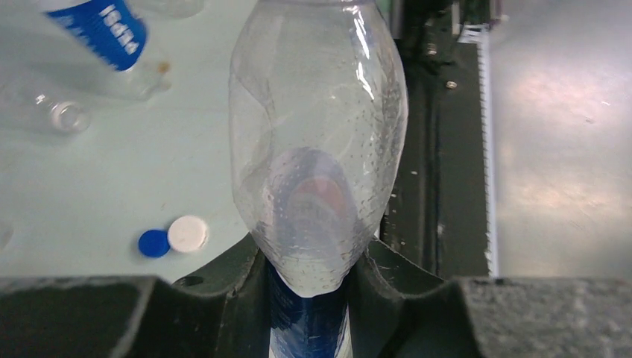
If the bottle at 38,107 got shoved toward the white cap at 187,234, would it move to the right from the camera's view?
Yes

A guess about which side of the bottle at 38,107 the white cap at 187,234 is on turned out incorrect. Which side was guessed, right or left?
Left

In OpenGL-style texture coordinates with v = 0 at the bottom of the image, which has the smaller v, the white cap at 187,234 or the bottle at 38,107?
The white cap

